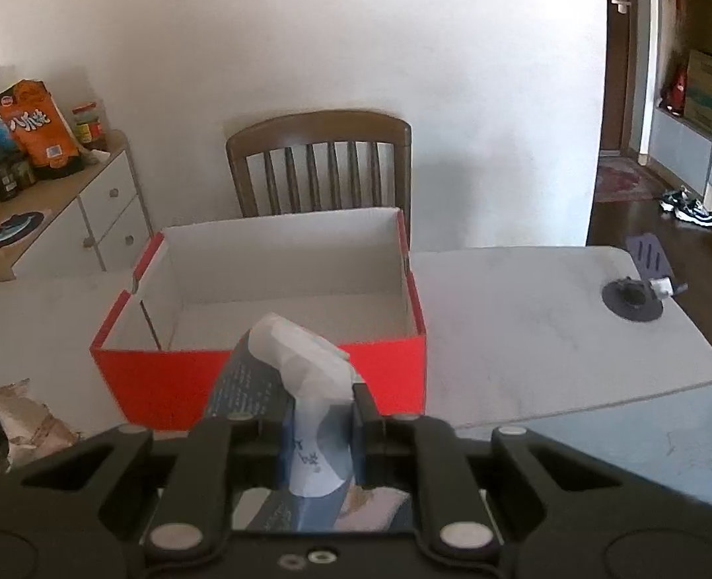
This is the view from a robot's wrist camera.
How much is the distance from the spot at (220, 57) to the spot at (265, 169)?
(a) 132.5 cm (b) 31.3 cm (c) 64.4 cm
b
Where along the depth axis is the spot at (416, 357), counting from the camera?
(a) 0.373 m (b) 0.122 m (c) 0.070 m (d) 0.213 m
a
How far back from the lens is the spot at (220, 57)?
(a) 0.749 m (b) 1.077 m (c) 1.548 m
b
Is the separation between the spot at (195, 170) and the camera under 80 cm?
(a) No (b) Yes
a
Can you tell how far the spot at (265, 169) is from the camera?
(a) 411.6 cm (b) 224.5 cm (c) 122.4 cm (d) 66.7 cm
c
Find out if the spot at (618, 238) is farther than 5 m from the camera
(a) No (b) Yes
a
